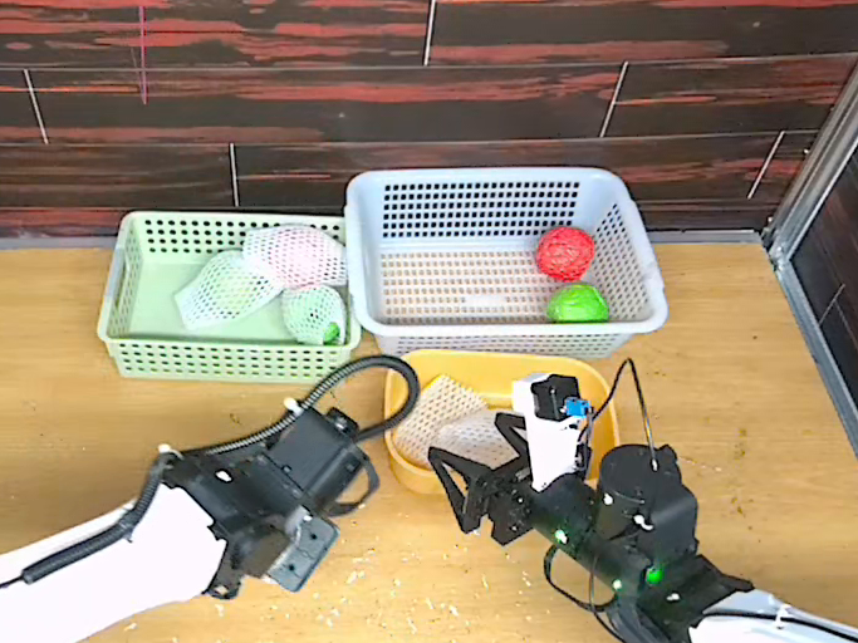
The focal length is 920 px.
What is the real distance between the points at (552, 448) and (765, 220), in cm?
70.8
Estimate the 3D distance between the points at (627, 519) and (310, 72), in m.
0.609
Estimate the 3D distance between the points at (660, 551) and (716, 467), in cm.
40.7
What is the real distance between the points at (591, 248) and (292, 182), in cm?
38.4
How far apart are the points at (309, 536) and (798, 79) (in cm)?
79.5
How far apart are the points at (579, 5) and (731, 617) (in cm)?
64.7
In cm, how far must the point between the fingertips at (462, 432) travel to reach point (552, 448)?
12.0
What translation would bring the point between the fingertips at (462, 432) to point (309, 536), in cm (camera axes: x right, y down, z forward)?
-14.3, 7.9, -7.6
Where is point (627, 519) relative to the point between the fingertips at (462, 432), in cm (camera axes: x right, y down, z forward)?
8.3, 4.1, -19.1
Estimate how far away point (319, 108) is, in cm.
107.8
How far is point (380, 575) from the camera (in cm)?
93.2
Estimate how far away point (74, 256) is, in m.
1.219
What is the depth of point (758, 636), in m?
0.591
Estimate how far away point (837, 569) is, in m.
0.936
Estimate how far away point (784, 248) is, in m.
1.247
